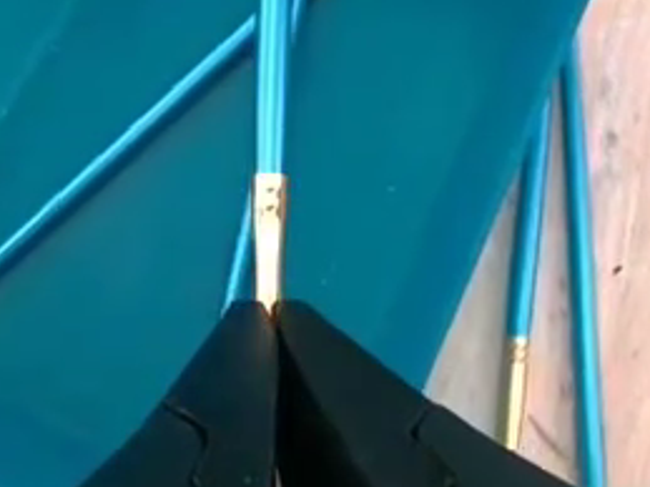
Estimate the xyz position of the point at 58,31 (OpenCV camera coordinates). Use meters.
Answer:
(-0.072, -0.057, 0.209)

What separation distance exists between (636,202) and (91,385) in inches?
5.37

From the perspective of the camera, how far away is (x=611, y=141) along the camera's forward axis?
21.2 cm

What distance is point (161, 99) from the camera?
0.21m

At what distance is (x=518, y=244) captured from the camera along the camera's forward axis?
0.661 feet

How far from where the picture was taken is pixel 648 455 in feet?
0.63

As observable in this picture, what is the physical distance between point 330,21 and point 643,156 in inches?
3.30

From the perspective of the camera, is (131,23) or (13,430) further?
(131,23)

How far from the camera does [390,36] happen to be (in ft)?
0.70

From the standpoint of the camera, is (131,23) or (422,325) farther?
(131,23)

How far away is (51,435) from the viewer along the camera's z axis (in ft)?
0.60

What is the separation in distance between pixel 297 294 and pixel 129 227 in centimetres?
4.4

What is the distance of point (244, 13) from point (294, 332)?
0.456 ft

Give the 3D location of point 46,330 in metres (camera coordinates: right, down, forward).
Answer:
(-0.067, 0.021, 0.189)

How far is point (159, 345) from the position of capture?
0.19 metres

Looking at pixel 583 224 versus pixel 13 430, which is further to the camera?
pixel 583 224

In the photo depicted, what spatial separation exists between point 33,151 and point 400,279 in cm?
9.7

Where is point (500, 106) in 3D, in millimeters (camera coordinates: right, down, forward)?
(41, -33, 200)

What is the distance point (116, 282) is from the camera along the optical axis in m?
0.19

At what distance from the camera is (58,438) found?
0.18 meters

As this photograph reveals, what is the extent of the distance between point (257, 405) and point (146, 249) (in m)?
0.13
